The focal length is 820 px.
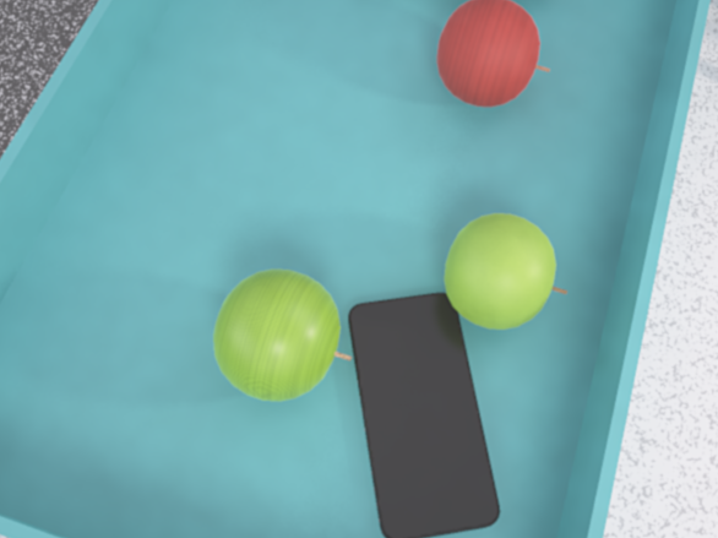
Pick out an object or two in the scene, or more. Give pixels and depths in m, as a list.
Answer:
- phone (422, 418): 0.512 m

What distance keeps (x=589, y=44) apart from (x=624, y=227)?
162 mm

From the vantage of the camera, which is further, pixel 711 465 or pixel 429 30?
pixel 429 30

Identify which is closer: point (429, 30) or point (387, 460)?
point (387, 460)

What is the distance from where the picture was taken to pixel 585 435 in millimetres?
503

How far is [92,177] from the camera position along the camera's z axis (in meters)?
0.583

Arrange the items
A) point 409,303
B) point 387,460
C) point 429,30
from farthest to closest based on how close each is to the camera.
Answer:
point 429,30
point 409,303
point 387,460

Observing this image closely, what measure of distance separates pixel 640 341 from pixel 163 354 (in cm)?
29.6

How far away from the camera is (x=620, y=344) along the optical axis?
484 mm

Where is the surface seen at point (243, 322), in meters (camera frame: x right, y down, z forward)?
(-0.065, 0.030, 0.463)

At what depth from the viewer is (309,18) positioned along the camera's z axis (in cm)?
64.3

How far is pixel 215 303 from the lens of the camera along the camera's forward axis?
0.548m

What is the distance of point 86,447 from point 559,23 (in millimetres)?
471

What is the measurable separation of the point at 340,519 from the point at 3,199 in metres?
0.284

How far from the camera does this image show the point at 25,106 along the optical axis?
151.4 cm

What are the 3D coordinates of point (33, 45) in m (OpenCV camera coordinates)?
(-0.620, -0.426, 1.567)

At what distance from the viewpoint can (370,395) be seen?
51.7 centimetres

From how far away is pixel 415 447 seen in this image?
0.505 metres
